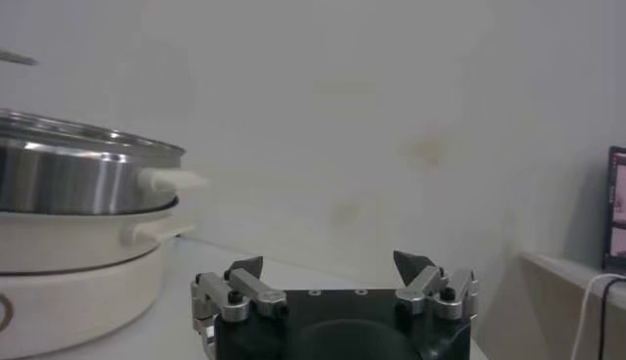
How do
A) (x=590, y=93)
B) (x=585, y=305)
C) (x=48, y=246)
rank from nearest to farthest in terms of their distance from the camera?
(x=48, y=246) < (x=585, y=305) < (x=590, y=93)

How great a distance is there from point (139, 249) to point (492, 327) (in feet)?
2.453

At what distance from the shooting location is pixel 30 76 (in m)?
0.756

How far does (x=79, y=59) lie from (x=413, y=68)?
0.773m

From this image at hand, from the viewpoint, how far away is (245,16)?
722mm

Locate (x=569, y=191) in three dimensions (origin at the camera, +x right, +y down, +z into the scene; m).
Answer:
(0.562, 0.012, 0.705)

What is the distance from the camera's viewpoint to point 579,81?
2.262 ft

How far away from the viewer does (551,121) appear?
0.697 metres

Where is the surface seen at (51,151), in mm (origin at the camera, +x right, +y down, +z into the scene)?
(-235, -31, 284)

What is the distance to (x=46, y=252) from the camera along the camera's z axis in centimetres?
29.7

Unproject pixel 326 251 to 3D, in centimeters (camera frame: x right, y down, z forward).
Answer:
(2.4, 15.0, 73.6)

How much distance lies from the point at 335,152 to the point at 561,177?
502mm

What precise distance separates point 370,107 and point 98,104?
63.5 centimetres

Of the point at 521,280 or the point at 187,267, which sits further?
the point at 521,280

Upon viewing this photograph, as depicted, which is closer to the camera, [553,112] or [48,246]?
[48,246]

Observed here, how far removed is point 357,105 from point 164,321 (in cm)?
54.8

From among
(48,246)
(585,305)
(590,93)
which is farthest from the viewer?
(590,93)

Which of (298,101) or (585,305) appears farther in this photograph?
(298,101)

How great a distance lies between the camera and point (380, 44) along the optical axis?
2.316ft

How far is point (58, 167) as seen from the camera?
289 mm

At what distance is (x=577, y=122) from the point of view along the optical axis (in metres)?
0.696

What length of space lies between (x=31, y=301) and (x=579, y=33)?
101.1cm

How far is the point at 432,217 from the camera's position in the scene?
0.721 metres
